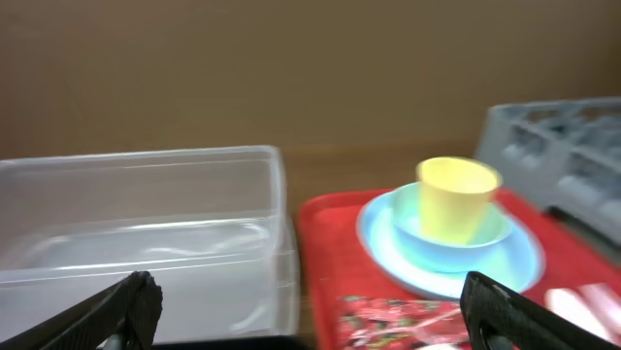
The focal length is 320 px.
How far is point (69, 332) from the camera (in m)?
0.062
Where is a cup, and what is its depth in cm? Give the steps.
Location: (460, 181)
Endpoints: (419, 200), (489, 200)
Size in pixels = 489 - 419 = 70 px
True size ~ 6.7 cm
Depth = focal length * true size / size in pixels = 320 * 6.7 / 70 = 30.6 cm
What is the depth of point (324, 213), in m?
0.422
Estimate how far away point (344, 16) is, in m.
0.519
